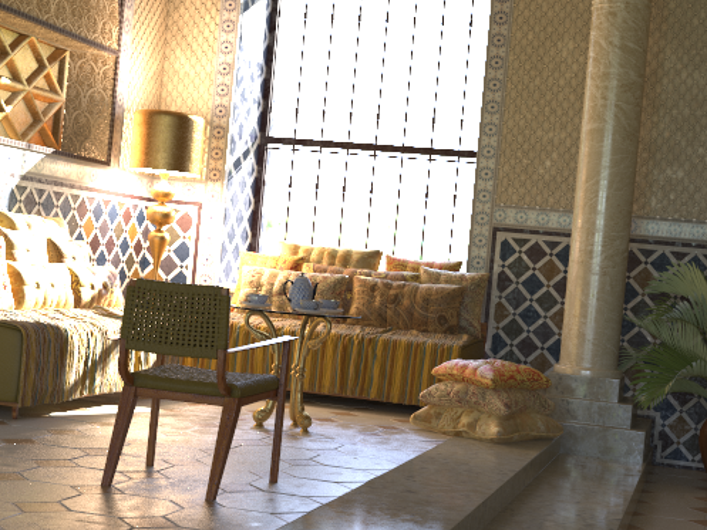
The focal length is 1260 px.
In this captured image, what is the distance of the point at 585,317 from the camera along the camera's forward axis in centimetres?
1205

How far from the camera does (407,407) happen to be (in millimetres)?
12844

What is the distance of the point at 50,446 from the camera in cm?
856

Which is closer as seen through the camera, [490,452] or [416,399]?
[490,452]

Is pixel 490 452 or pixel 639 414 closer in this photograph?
pixel 490 452

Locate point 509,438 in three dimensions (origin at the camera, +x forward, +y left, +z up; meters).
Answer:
(10.67, -1.34, -1.48)

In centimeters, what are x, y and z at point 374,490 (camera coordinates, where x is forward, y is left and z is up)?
(787, -14, -142)

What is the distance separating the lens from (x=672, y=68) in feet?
41.9

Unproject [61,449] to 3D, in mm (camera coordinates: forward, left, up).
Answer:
(8472, 1920, -1225)

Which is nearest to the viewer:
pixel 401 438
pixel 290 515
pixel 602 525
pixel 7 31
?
pixel 290 515

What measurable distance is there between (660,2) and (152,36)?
5.49m

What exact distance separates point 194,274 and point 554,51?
4650 mm

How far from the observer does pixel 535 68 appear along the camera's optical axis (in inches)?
519

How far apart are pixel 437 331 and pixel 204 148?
11.7 feet

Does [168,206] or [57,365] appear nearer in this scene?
[57,365]

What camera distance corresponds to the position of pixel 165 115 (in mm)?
13110

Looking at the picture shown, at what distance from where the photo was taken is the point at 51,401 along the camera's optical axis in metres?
9.96

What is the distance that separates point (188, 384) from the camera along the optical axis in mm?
7410

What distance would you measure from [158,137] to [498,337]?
409 cm

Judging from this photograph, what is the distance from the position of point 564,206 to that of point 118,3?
16.6 ft

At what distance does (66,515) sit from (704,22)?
8.85m

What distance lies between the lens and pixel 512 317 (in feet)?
43.2

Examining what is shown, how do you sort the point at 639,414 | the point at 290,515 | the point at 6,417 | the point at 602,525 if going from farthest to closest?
the point at 639,414 → the point at 6,417 → the point at 602,525 → the point at 290,515
